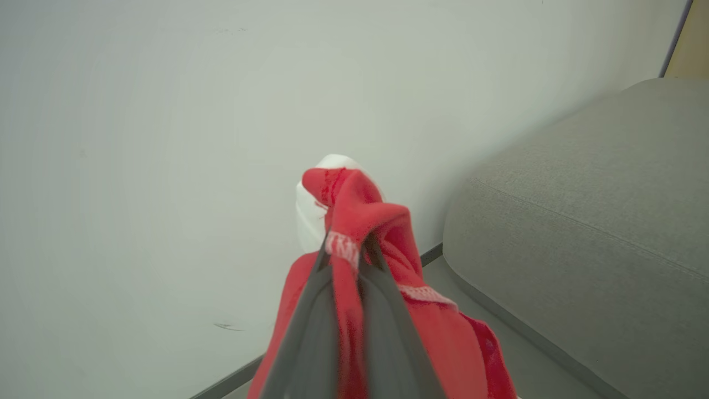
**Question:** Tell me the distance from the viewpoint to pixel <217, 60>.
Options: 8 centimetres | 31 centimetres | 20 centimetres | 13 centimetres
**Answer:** 31 centimetres

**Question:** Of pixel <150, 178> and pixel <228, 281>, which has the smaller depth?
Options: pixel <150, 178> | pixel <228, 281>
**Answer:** pixel <150, 178>

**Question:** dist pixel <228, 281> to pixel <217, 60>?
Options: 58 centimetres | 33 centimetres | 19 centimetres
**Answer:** 33 centimetres

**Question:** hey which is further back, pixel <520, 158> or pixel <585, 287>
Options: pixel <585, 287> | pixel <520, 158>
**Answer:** pixel <520, 158>

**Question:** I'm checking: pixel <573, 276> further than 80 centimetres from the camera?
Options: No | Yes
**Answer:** No

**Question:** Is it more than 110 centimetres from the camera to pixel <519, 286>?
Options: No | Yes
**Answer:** No

